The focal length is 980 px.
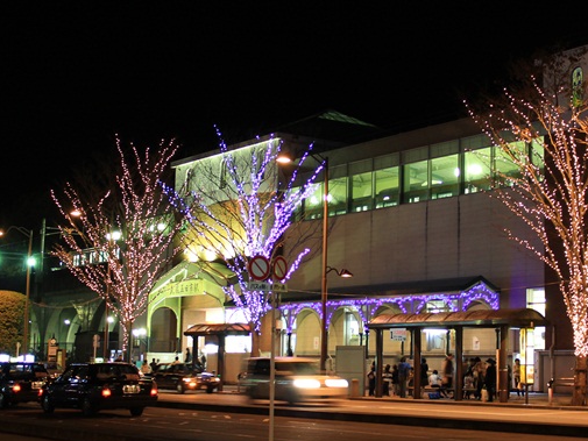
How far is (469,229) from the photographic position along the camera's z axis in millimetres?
47150

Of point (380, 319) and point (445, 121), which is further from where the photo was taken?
point (445, 121)

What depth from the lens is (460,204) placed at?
47.9m

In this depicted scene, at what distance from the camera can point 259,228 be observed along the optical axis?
51.7 metres

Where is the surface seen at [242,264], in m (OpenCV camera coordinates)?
(-2.76, 2.39, 53.55)

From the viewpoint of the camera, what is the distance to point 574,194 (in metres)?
34.1

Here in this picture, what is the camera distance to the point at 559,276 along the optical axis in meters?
41.2

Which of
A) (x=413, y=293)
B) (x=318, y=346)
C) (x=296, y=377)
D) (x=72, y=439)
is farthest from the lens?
(x=318, y=346)

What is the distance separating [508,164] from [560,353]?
952 cm

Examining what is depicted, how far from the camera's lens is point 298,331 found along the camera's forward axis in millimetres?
56578

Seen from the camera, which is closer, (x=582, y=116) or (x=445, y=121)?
(x=582, y=116)

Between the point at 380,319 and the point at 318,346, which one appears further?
the point at 318,346

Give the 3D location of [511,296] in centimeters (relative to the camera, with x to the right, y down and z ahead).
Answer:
(1000, 348, 4478)

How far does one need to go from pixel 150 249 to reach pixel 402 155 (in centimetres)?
1623

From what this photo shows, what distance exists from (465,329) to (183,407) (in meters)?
18.5

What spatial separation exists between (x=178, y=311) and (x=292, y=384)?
113 feet

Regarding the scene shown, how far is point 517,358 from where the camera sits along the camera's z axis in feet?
133

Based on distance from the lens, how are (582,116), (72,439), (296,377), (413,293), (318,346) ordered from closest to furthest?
(72,439)
(296,377)
(582,116)
(413,293)
(318,346)

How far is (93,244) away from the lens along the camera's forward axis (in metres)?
66.5

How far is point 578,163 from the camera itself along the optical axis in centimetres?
3499

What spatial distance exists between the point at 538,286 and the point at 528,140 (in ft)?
32.0

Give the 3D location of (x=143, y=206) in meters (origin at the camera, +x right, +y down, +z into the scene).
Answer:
(-9.01, -0.85, 59.86)

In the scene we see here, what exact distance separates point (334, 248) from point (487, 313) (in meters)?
19.7
